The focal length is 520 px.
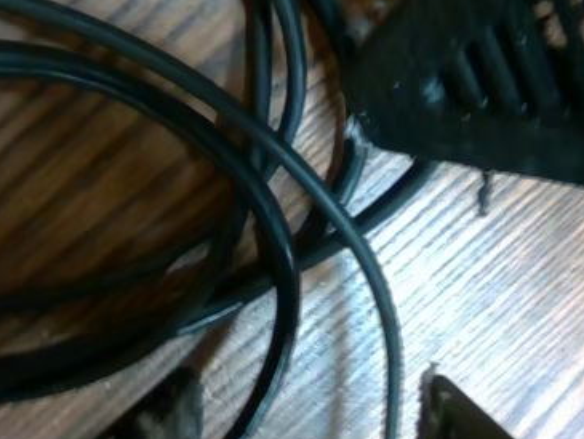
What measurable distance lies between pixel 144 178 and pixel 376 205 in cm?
4.8

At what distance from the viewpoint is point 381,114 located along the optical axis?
0.080m

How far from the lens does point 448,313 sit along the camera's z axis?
128 millimetres

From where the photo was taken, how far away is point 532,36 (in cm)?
6.0

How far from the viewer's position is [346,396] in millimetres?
127

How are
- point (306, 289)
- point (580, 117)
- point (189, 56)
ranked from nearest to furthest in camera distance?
point (580, 117), point (189, 56), point (306, 289)

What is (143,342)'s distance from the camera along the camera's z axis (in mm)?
101

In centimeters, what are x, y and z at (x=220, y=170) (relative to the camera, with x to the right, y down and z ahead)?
(-1.4, -0.9, 10.0)

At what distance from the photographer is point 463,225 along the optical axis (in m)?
0.120

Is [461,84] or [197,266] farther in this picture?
[197,266]

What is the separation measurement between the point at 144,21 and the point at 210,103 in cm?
1.7

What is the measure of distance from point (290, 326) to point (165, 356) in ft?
0.088

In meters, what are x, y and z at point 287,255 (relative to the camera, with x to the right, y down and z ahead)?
(-0.001, 0.007, 0.101)

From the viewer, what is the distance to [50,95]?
0.288ft

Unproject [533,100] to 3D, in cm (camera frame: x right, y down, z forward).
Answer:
(3.1, -1.5, 6.4)

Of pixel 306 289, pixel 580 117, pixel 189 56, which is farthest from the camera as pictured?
pixel 306 289

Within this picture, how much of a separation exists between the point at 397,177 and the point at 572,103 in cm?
5.0

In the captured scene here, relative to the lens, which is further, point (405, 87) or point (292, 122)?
point (292, 122)

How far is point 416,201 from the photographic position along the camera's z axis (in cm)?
11.4

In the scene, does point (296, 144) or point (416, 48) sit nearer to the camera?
point (416, 48)

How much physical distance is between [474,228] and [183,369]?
0.072m

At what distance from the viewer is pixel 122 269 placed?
0.101 metres

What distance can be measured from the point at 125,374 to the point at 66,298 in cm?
2.1
